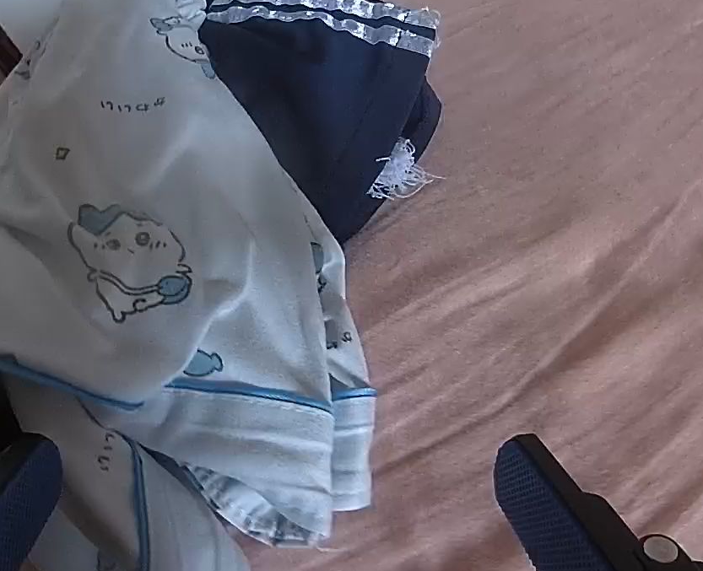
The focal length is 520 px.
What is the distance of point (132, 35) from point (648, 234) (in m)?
0.201

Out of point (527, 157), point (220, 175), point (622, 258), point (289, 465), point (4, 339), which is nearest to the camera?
point (4, 339)

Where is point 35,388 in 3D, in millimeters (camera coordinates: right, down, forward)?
(-77, 26, 110)

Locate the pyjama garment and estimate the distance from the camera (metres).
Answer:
(132,248), 0.129 metres

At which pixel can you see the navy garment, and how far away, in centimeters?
(326, 96), 17.5 centimeters

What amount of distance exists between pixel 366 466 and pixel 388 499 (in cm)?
1.3

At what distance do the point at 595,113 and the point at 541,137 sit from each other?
0.032 meters

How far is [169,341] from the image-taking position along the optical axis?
0.407ft

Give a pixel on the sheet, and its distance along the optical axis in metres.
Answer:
[663, 248], 0.173 metres

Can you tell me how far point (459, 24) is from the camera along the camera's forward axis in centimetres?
25.2

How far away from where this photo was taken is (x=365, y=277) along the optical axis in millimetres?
187

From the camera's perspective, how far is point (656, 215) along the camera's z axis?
179 millimetres

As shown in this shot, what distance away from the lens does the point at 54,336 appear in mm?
110

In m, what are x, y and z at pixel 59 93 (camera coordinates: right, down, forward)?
(-0.093, -0.064, 0.143)

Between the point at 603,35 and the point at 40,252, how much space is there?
0.899 feet

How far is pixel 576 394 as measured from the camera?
0.510 feet

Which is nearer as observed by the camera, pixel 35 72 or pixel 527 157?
pixel 35 72

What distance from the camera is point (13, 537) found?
74mm

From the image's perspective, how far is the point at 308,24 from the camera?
19.0cm

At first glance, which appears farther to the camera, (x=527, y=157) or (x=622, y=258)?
(x=527, y=157)
